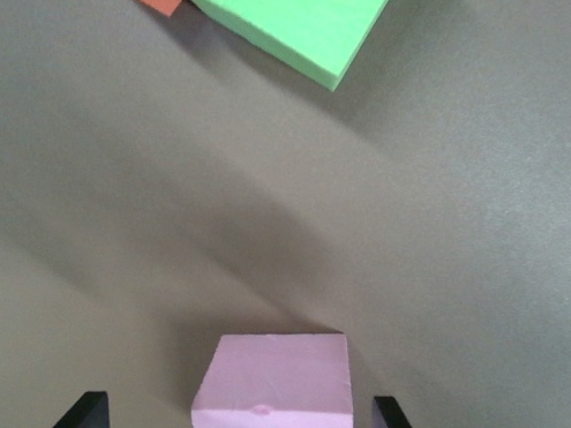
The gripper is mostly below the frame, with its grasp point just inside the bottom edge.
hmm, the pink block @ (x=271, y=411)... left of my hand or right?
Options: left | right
right
